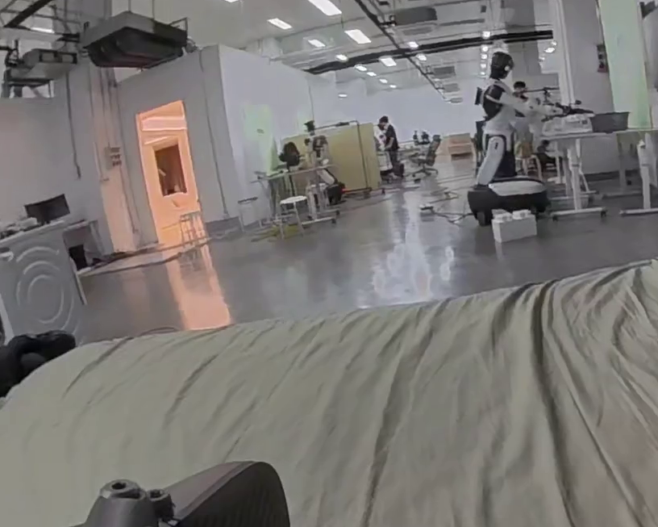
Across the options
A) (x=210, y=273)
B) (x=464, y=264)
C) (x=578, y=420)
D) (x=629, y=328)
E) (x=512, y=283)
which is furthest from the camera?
(x=210, y=273)

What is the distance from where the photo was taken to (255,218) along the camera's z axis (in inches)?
283.17

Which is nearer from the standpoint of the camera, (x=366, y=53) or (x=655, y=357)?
(x=655, y=357)

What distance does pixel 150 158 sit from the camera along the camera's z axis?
7420mm

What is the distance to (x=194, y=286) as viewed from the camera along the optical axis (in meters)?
4.592

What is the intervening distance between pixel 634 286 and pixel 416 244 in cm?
323.0

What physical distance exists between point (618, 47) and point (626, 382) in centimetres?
418.5

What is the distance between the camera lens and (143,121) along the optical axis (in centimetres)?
733.5

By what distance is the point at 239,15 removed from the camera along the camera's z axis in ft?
24.112

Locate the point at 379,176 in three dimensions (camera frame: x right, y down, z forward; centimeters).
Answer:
(75.2, -135.2, 708.3)

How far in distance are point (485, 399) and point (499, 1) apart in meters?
7.429

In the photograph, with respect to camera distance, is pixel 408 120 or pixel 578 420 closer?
pixel 578 420

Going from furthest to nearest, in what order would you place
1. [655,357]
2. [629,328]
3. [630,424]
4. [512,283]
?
[512,283] > [629,328] > [655,357] > [630,424]

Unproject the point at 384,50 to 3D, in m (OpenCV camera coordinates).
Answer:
(0.724, -3.522, 7.131)

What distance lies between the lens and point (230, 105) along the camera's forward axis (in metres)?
6.907

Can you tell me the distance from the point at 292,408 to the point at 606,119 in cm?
355.8

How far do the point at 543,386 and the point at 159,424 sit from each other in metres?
0.622

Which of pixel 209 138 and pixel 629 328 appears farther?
pixel 209 138

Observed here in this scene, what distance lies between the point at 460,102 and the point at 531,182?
140.63 inches

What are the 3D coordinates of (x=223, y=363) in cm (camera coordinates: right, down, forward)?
(-22.5, 19.9, 94.0)

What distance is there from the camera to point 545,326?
2.366 feet

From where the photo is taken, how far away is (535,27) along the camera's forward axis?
5.920 meters

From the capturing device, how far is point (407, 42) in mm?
7000
